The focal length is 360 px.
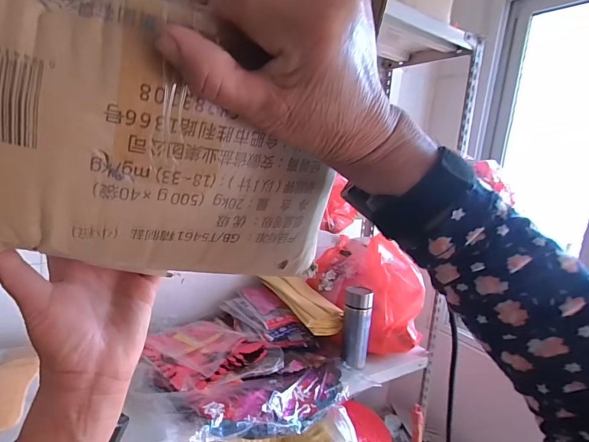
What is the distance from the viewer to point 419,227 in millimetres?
207

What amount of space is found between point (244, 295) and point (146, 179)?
2.830 ft

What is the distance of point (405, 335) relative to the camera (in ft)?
3.167

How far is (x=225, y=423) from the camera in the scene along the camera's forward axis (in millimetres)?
584

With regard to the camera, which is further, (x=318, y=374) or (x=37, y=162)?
(x=318, y=374)

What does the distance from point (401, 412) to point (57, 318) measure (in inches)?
51.26

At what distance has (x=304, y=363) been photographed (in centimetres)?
81.7

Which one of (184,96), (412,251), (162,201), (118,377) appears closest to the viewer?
(184,96)

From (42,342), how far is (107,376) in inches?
1.91

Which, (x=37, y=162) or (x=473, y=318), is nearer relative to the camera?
(x=37, y=162)

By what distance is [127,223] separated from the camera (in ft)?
0.664

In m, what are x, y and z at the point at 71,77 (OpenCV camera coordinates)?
(-0.099, -0.063, 0.156)

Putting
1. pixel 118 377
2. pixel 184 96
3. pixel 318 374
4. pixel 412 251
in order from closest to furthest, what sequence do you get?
pixel 184 96, pixel 412 251, pixel 118 377, pixel 318 374

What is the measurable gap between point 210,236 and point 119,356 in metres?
0.114

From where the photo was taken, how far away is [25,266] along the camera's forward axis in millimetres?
226

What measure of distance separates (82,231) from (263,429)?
57.2 cm

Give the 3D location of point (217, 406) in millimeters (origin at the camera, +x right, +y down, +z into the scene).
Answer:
(-147, 354, 684)

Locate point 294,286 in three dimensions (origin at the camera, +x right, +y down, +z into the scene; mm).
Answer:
(-2, 180, 989)

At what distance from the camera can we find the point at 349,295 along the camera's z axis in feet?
2.961

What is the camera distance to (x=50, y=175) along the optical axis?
0.170 m

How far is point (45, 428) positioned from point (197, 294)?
2.428ft

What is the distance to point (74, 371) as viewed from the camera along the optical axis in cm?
23.6
